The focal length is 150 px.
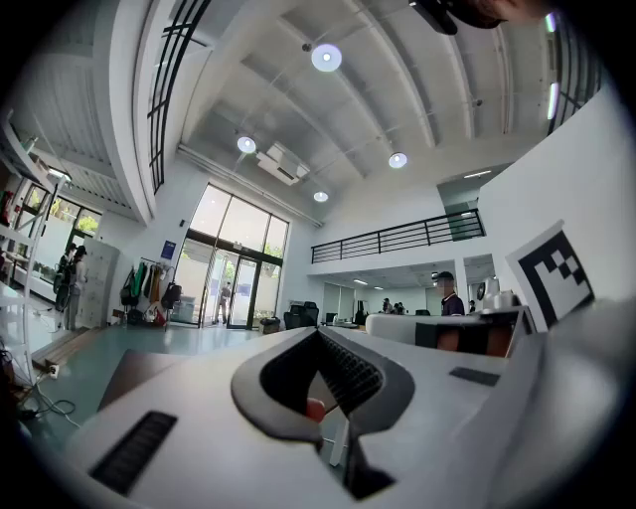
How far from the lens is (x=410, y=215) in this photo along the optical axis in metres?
4.231

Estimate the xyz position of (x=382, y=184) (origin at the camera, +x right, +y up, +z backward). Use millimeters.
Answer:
(2510, 2680, -5173)

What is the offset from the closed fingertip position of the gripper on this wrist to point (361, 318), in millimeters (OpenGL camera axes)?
(2490, -3544, -7707)

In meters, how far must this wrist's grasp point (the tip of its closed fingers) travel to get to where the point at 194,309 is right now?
5.000

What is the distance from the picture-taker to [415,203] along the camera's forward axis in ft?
13.764

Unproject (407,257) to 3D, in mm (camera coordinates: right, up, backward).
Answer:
(2629, -106, -3927)

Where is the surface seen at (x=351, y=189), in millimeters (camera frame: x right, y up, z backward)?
(1511, 2825, -6126)

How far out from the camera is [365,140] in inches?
162.80

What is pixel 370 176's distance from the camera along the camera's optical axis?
5566 millimetres

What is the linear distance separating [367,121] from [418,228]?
141.33 inches

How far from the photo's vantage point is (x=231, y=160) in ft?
13.722

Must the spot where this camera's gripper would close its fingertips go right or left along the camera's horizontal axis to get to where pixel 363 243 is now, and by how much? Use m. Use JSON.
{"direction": "right", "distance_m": 1.642}

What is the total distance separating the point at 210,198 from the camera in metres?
4.073

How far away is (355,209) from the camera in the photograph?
575.8 cm

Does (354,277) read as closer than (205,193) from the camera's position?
No

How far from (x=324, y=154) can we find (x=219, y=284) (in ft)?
18.225

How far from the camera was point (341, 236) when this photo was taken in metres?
5.912

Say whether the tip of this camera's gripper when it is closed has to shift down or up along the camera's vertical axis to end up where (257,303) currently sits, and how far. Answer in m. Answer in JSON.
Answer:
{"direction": "down", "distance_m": 1.675}

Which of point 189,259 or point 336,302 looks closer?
point 189,259

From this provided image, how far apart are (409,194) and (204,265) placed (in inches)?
270.61

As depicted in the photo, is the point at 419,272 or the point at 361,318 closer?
the point at 419,272

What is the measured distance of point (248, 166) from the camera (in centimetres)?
463.0

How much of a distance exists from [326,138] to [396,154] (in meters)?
2.132

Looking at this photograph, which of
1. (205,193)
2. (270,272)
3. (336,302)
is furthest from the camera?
(336,302)

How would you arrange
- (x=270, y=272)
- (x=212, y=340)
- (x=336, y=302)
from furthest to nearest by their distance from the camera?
(x=336, y=302) → (x=270, y=272) → (x=212, y=340)

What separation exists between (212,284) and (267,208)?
3328 mm

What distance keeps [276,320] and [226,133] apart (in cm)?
635.7
